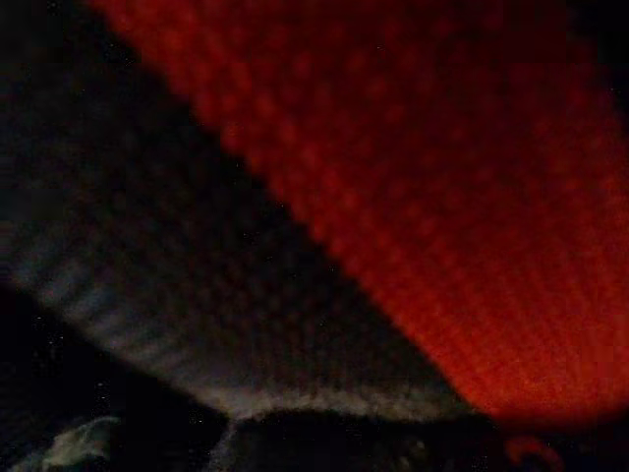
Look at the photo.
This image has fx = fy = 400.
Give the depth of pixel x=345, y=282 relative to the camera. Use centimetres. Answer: 5.2
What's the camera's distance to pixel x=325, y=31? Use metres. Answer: 0.039
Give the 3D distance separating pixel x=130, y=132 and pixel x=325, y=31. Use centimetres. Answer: 2.2
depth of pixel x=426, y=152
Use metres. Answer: 0.043
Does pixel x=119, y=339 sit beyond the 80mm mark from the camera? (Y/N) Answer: N.
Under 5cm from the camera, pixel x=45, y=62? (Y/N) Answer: Y.
